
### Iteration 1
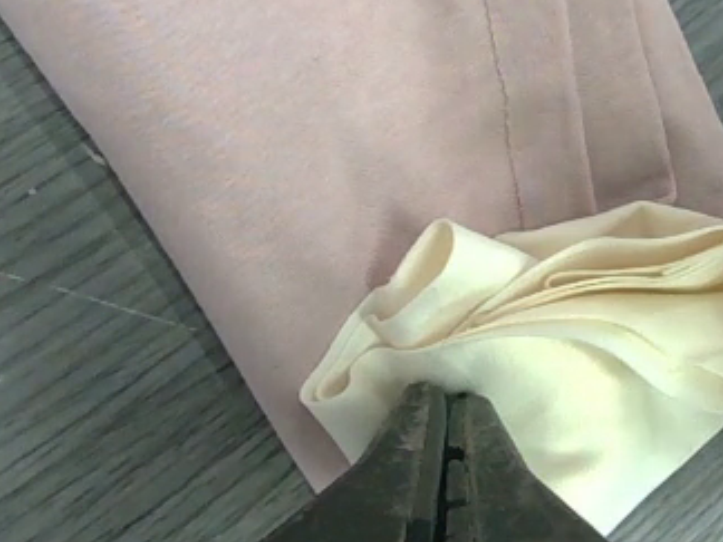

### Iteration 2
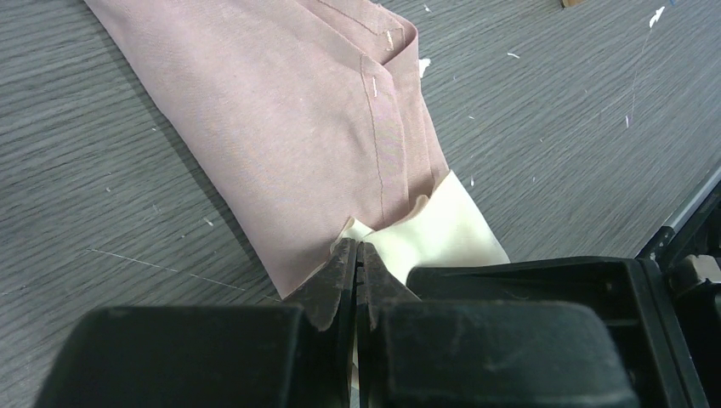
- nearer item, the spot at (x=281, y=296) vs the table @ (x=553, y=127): The spot at (x=281, y=296)
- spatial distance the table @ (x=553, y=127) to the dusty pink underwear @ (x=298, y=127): 16 centimeters
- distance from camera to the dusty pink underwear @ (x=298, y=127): 14 centimeters
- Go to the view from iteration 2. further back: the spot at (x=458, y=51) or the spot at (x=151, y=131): The spot at (x=458, y=51)
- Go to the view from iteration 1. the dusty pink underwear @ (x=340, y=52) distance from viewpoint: 14 centimeters
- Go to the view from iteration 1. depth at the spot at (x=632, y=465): 15 centimeters
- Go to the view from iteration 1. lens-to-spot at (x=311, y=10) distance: 14 centimeters
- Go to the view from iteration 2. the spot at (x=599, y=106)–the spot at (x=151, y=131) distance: 26 centimeters
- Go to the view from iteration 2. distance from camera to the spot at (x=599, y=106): 24 centimeters
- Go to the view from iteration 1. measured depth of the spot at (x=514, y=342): 14 centimeters
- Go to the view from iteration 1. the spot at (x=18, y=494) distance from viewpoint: 14 centimeters
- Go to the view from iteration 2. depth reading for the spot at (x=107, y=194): 11 centimeters
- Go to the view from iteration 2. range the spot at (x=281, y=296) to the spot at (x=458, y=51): 14 centimeters
